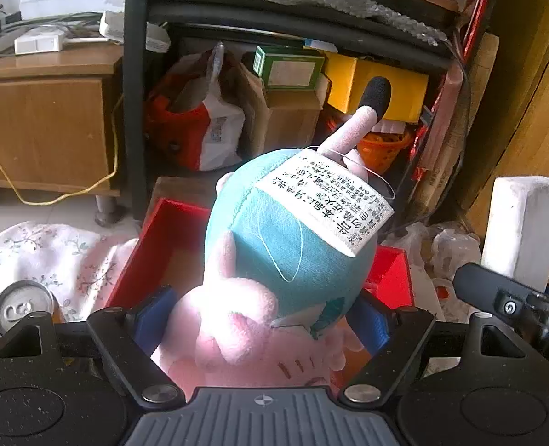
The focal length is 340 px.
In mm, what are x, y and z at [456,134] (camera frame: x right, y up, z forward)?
(360, 170, 594)

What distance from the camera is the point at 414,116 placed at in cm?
65.9

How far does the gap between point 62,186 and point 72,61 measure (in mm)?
259

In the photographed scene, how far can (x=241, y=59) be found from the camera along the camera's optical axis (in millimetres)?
652

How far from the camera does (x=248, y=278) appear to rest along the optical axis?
110 millimetres

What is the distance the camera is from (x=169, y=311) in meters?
0.115

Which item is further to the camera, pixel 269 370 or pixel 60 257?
pixel 60 257

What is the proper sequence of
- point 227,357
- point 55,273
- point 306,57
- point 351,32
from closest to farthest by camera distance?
point 227,357, point 55,273, point 351,32, point 306,57

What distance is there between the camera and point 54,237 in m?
0.361

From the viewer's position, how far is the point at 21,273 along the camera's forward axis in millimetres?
317

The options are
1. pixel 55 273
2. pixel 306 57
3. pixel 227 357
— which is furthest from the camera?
pixel 306 57

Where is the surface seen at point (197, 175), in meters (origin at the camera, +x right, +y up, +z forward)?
(-0.163, 0.099, 0.706)

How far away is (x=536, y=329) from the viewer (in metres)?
0.093

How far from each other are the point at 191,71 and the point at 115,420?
716mm

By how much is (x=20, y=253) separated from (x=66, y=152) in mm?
292

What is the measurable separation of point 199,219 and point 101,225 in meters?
0.479

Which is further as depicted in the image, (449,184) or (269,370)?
(449,184)

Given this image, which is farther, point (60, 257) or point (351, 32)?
point (351, 32)

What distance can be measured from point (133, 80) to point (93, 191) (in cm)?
25.4

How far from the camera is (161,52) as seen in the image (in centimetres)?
57.2

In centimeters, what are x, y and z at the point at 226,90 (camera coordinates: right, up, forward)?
(-10.1, 28.1, 68.7)

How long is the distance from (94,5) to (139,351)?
0.857 metres

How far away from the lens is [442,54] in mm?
486
